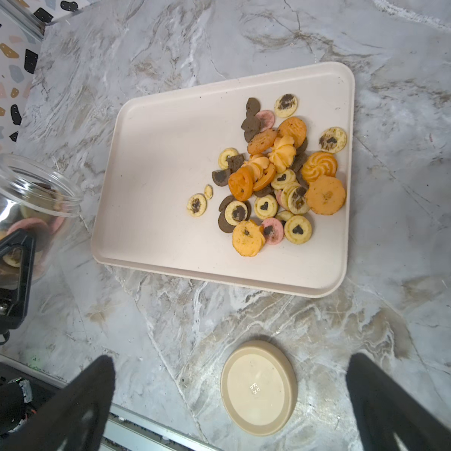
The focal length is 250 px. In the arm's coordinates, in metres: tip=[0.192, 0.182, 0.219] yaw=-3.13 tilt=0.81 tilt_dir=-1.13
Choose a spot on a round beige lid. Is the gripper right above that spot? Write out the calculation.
Round beige lid: at (258, 384)
Going straight down, the gripper lands at: (307, 321)
Error right in the image ≈ -0.053 m
Error up in the image ≈ -0.059 m
Image right, in the arm's axes = (cos(yaw), sin(yaw)) = (cos(-3.13), sin(-3.13)) = (-1.000, -0.012)
Image up, in the arm's axes = (-sin(yaw), cos(yaw)) = (0.012, -1.000)
Move = error right * image right + error up * image up = -0.053 * (-1.000, -0.012) + (-0.059) * (0.012, -1.000) = (0.052, 0.060) m
Target = tip + move = (0.192, 0.182) + (0.052, 0.060) = (0.244, 0.242) m
Length of the move = sqrt(0.052^2 + 0.060^2) = 0.079 m
Lined up (within 0.02 m)? 0.079 >= 0.02, so no
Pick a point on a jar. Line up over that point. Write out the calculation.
Jar: at (20, 196)
Going straight down, the gripper lands at: (307, 321)
Error right in the image ≈ -0.214 m
Error up in the image ≈ 0.100 m
Image right, in the arm's axes = (cos(yaw), sin(yaw)) = (cos(-3.13), sin(-3.13)) = (-1.000, -0.012)
Image up, in the arm's axes = (-sin(yaw), cos(yaw)) = (0.012, -1.000)
Move = error right * image right + error up * image up = -0.214 * (-1.000, -0.012) + 0.100 * (0.012, -1.000) = (0.215, -0.097) m
Target = tip + move = (0.192, 0.182) + (0.215, -0.097) = (0.407, 0.085) m
Length of the move = sqrt(0.215^2 + (-0.097)^2) = 0.236 m
Lined up to begin with (within 0.02 m)? 0.236 >= 0.02, so no
